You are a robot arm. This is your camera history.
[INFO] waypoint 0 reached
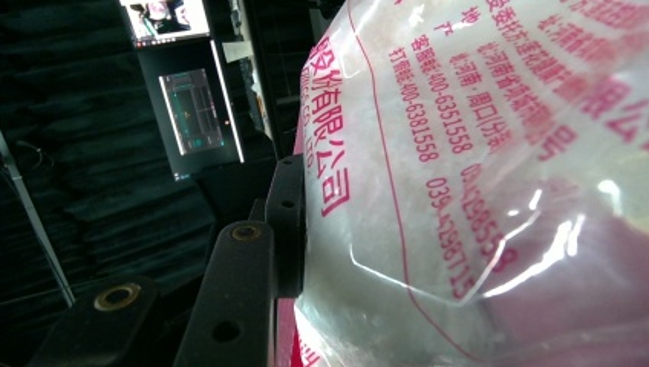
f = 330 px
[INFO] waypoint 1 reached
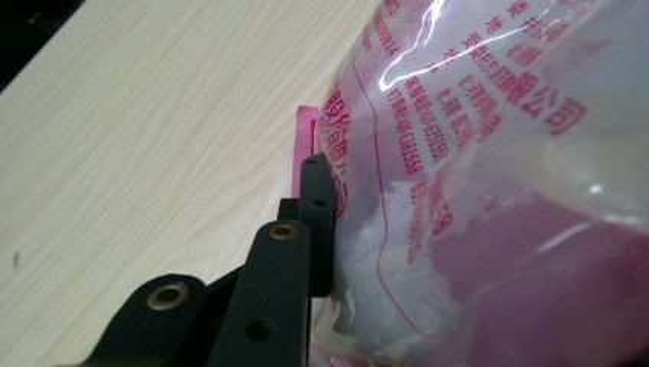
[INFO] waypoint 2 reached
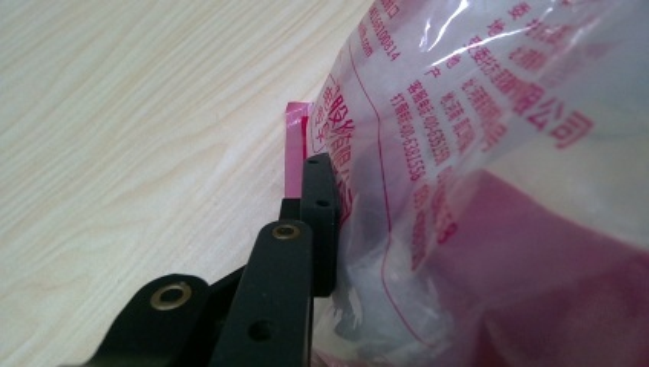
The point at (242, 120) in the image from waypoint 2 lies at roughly 0.2 m from the camera.
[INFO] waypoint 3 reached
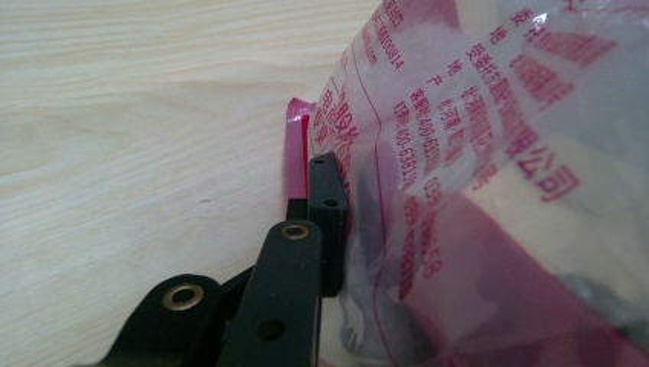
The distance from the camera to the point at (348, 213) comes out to 0.1 m.
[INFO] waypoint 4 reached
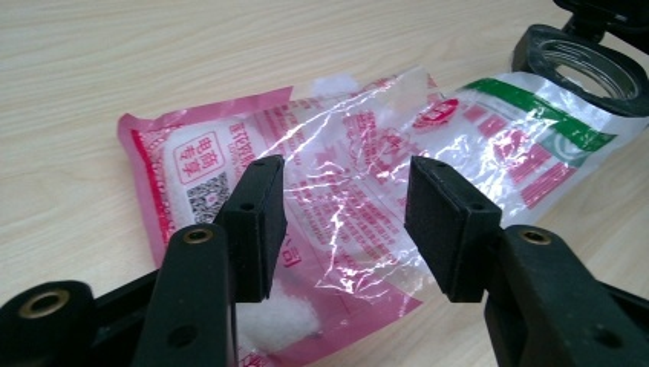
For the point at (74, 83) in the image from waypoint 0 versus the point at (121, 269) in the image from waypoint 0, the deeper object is the point at (121, 269) in the image from waypoint 0.
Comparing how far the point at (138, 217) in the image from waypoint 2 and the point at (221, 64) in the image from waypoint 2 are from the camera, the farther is the point at (221, 64) in the image from waypoint 2.
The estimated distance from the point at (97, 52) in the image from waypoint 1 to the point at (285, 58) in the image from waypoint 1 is 0.2 m.
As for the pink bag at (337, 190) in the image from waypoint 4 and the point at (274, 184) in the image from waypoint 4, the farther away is the pink bag at (337, 190) in the image from waypoint 4.
